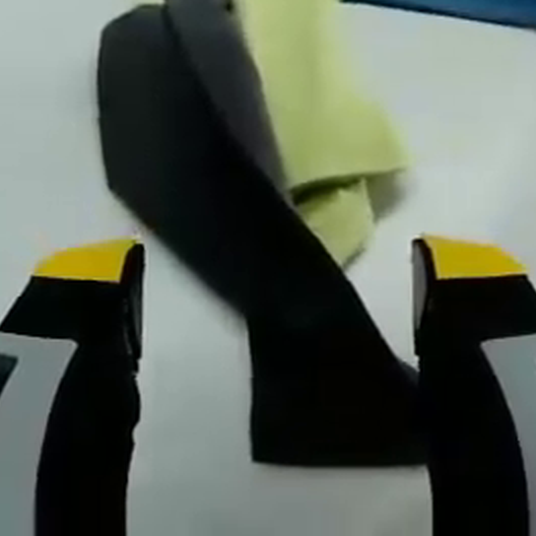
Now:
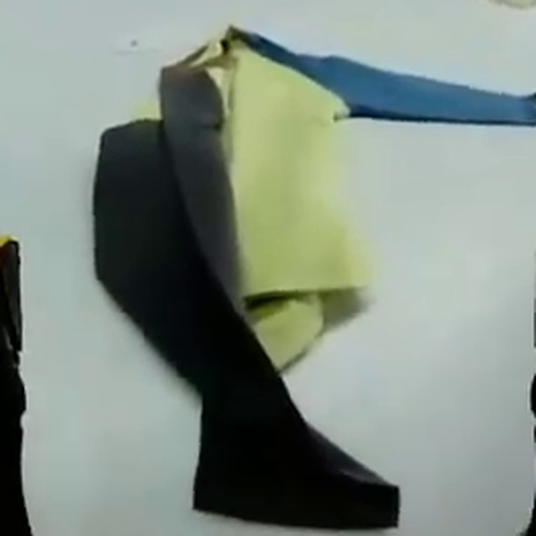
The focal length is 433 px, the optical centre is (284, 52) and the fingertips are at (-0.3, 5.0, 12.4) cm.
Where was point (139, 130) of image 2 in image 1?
[143, 17]
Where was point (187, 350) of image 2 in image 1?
[222, 264]
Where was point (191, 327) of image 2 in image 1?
[222, 232]
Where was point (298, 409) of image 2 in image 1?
[368, 314]
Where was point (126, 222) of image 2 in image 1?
[138, 117]
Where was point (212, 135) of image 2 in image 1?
[224, 15]
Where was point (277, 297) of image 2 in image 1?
[324, 186]
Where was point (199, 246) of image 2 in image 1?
[232, 134]
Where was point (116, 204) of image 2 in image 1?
[124, 98]
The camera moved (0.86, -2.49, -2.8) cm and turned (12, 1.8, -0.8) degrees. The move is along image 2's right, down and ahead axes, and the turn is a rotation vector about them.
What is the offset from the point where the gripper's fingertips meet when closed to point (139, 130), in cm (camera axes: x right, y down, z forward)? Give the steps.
In image 1: (143, 17)
Lens distortion: too large to triangulate
Estimated depth ≈ 30.5 cm
Right of the camera ≈ -10.8 cm
Down from the camera ≈ 5.9 cm
Offset = (right, down, depth) - fingertips = (-10.8, 5.9, 30.5) - (-0.3, 5.0, 12.4) = (-10.5, 0.9, 18.1) cm
Is that point where the fingertips would close? no
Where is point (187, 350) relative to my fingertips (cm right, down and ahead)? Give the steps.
In image 1: (222, 264)
Lens distortion: too large to triangulate
Estimated depth ≈ 17.2 cm
Right of the camera ≈ -4.7 cm
Down from the camera ≈ 14.7 cm
Offset = (right, down, depth) - fingertips = (-4.7, 14.7, 17.2) - (-0.3, 5.0, 12.4) = (-4.4, 9.7, 4.8) cm
Is that point where the fingertips would close? no
